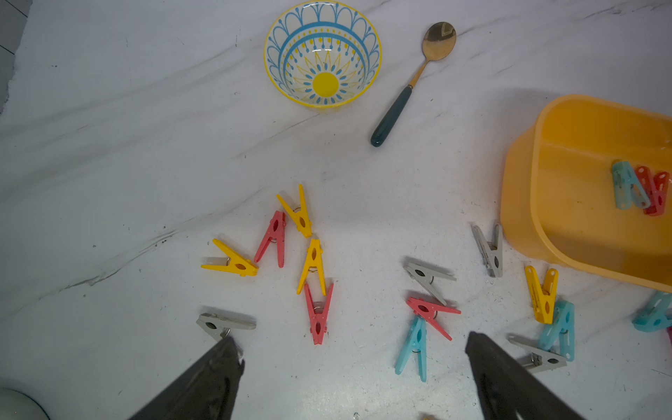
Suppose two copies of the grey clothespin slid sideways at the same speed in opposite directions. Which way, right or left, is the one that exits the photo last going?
left
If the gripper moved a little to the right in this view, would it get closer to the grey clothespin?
yes
